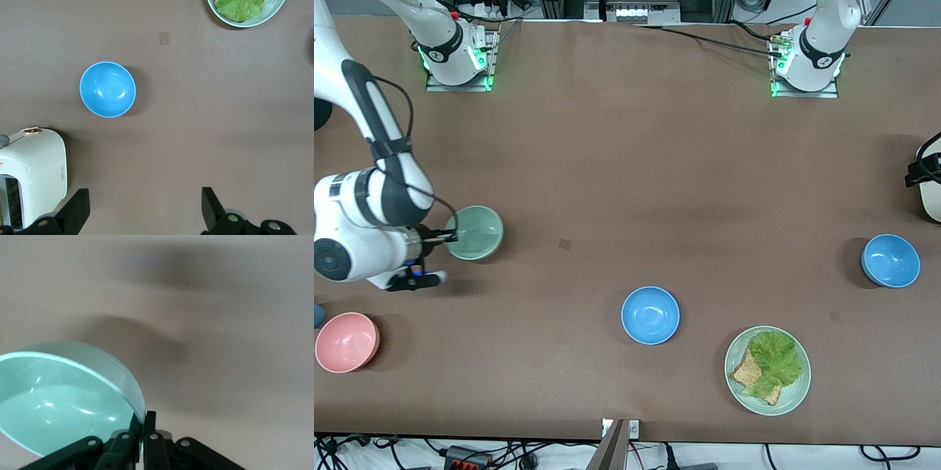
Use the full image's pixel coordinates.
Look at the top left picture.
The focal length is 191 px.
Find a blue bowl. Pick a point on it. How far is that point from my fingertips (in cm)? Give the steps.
Where the fingertips would meet: pixel (146, 191), depth ≈ 16.4 cm
Blue bowl: pixel (108, 89), depth ≈ 49.5 cm
Ahead = object depth − fingertip depth = 49.5 − 16.4 = 33.1 cm
Right of the fingertips ≈ -12.1 cm
Down from the fingertips ≈ -14.1 cm
Distance = √(ahead² + right² + down²) = √(33.1² + (-12.1)² + (-14.1)²) = 38.0 cm
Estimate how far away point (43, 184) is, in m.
0.438
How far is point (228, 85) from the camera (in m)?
0.507
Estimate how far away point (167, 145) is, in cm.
54.9
